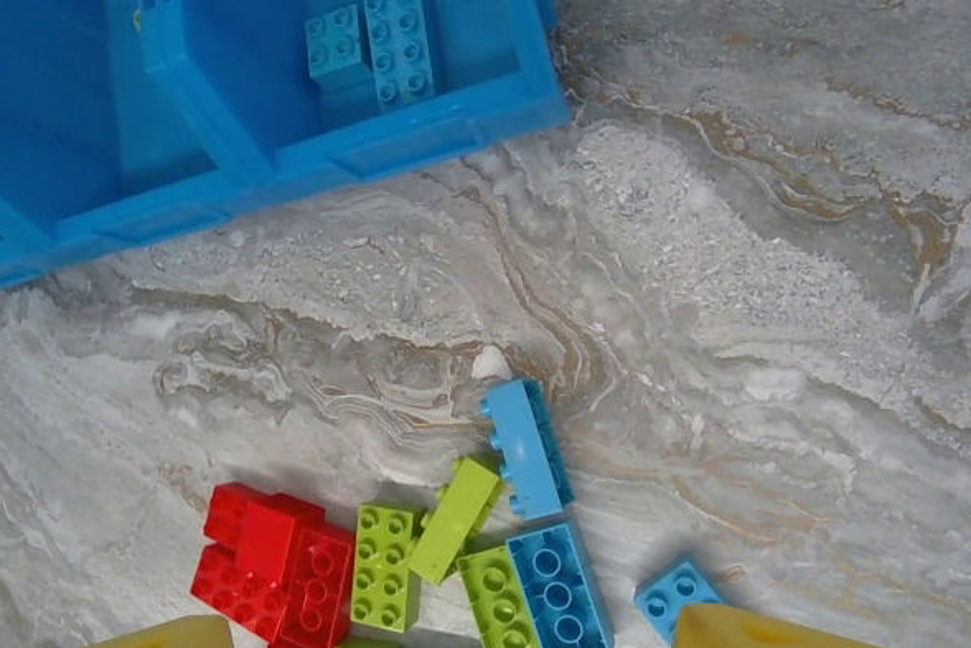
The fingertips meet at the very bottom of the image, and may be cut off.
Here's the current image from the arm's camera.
the small blue lego at (338, 53) distance (gripper tips): 0.331 metres
the light blue plastic brick at (566, 602) distance (gripper tips): 0.224 metres
